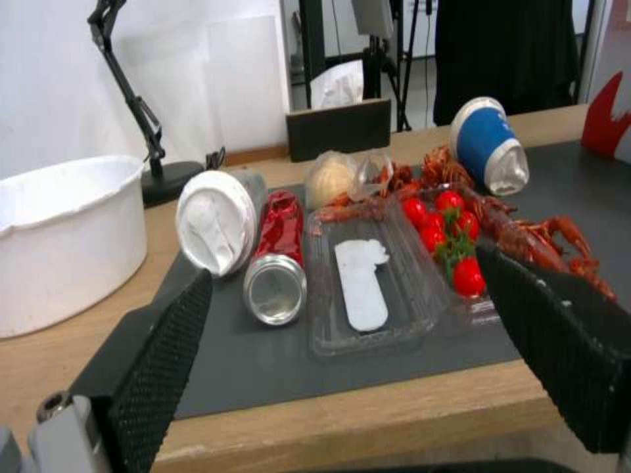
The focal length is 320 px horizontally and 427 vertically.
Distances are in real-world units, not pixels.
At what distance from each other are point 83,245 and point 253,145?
48.6 centimetres

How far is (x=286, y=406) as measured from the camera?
0.228 meters

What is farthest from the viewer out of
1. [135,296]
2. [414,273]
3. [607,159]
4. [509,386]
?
[607,159]

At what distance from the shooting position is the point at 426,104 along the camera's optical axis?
2.544 meters

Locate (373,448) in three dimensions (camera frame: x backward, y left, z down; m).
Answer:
(-0.212, -0.039, 0.102)

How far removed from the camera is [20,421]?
24.7cm

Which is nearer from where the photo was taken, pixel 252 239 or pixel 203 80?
pixel 252 239

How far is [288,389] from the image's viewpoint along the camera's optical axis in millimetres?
239

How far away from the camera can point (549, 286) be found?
0.086 m

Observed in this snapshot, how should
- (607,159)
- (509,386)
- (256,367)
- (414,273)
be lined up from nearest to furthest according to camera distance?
(509,386)
(256,367)
(414,273)
(607,159)

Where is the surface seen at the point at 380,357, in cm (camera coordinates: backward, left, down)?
(-25.1, -5.1, 6.8)

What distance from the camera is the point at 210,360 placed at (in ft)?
0.888

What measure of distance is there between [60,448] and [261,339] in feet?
0.733

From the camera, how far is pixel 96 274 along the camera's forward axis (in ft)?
1.149

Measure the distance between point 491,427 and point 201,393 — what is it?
8.06 inches

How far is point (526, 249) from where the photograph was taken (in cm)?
29.7

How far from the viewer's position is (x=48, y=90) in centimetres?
73.5

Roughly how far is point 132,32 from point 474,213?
763 millimetres

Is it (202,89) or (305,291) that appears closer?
(305,291)

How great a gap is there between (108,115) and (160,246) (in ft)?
1.523

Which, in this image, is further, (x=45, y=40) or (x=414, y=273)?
(x=45, y=40)

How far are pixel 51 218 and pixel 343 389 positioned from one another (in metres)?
0.290

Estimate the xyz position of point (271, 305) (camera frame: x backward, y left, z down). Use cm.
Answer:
(-28.3, 3.7, 4.2)
